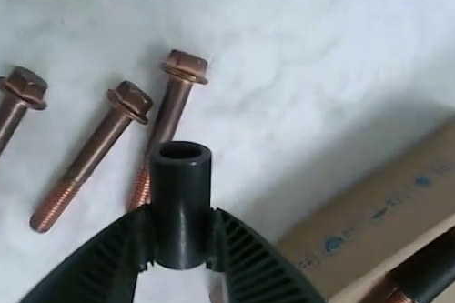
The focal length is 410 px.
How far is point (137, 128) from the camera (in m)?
0.178
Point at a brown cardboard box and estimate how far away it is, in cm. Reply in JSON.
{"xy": [369, 228], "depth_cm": 17.0}
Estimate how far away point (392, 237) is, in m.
0.160
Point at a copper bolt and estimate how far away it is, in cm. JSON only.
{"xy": [131, 103], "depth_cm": 16.4}
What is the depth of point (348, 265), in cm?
16.2
